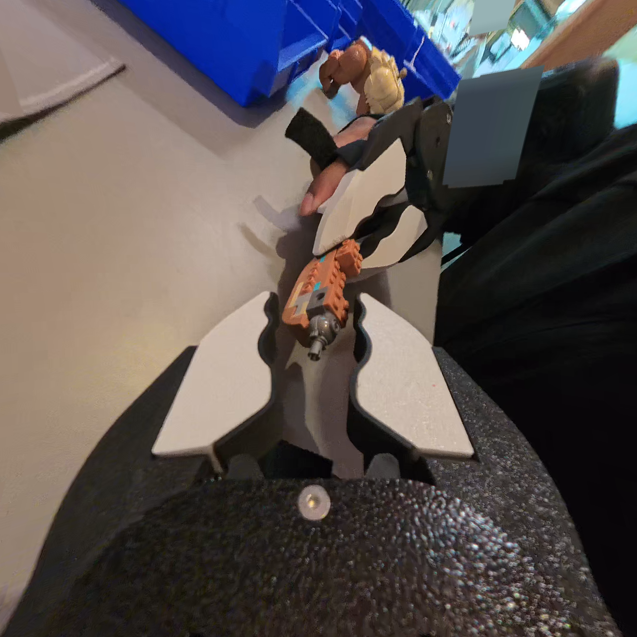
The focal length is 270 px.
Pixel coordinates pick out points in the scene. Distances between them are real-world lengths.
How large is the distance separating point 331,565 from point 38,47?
30.8 centimetres

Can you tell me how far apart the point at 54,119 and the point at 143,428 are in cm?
20.9

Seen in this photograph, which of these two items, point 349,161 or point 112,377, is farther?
point 349,161

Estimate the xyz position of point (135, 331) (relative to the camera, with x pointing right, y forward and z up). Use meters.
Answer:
(-0.095, 0.139, -0.006)

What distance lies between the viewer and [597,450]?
0.544 ft

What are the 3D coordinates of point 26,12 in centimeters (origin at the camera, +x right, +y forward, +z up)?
(-19.4, 17.8, 20.3)

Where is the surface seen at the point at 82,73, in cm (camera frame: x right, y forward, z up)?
(-16.0, 18.2, 16.6)

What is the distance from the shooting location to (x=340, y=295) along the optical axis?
130 mm

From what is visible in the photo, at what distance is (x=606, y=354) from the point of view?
0.176 meters

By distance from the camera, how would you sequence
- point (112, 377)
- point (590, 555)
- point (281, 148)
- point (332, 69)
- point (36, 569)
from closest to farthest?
point (36, 569), point (112, 377), point (590, 555), point (281, 148), point (332, 69)

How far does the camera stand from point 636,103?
292.7 cm

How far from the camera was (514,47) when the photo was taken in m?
3.978

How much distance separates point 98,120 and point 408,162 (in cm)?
20.8

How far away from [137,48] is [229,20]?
8.0cm

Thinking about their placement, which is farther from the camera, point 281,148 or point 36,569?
point 281,148

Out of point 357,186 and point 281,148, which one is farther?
point 281,148

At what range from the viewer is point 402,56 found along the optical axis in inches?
23.44

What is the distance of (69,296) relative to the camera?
129 mm

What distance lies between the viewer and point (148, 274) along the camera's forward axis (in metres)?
0.155

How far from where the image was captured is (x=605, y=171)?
25.0cm

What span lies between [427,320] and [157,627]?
31.4cm

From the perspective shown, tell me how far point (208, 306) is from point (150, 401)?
103 mm

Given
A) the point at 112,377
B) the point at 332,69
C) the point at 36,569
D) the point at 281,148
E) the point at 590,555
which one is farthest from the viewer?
the point at 332,69
